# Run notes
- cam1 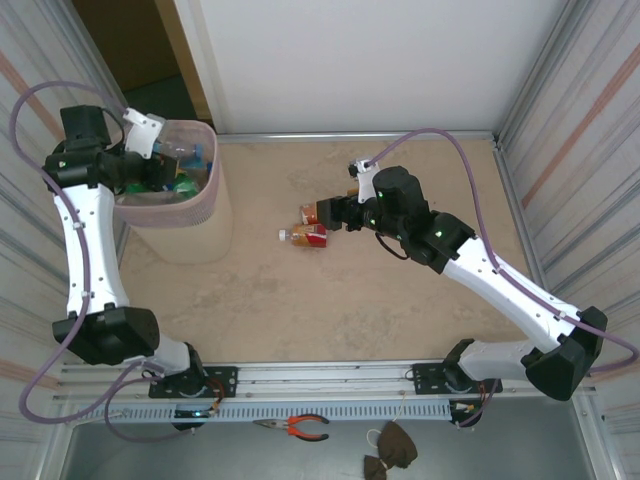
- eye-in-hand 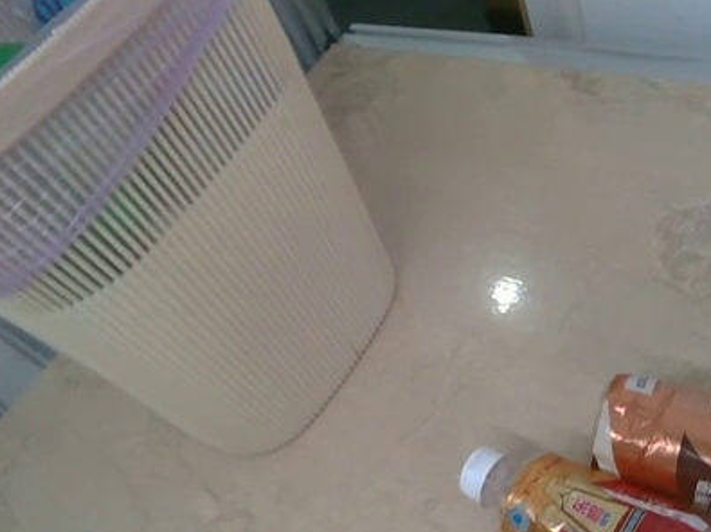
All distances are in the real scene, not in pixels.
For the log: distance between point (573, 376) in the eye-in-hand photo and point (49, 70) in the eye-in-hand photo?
33.1 cm
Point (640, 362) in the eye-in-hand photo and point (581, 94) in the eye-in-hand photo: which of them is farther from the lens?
point (581, 94) in the eye-in-hand photo
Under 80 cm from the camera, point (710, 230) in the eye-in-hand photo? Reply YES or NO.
YES
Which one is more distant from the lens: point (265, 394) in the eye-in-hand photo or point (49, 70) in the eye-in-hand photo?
point (265, 394) in the eye-in-hand photo
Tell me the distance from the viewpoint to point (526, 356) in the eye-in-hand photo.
46.4 cm
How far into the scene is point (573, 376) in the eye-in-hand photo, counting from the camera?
44.0 cm
